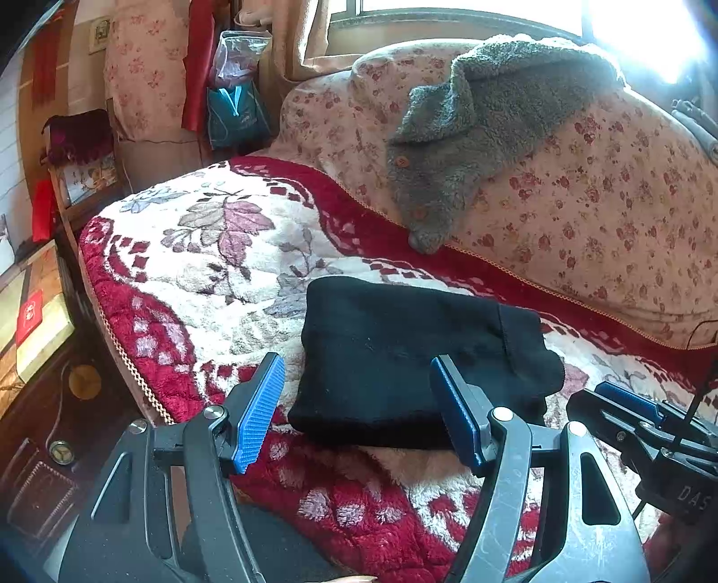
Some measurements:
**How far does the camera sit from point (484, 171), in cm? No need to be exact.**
43

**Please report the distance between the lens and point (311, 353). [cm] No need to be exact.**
20

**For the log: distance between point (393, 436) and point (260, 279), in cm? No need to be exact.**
29

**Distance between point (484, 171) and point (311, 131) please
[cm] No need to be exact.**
47

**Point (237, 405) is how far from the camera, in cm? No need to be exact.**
8

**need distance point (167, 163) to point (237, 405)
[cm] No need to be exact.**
137

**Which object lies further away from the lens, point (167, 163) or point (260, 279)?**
point (167, 163)

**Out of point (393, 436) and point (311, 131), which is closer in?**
point (393, 436)

